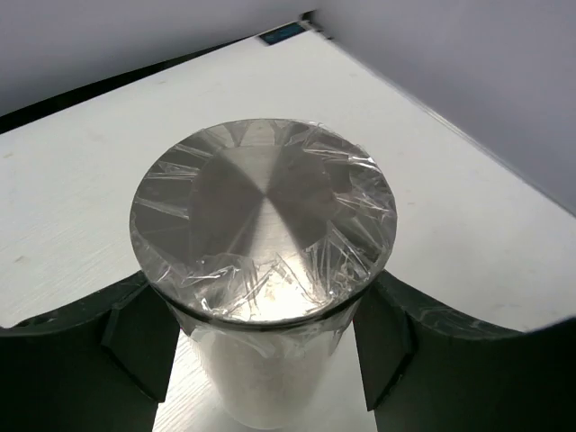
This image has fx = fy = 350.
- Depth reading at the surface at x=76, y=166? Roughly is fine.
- 42 cm
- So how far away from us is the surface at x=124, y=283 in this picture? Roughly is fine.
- 10 cm
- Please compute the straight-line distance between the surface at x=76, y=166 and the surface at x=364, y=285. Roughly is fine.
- 43 cm
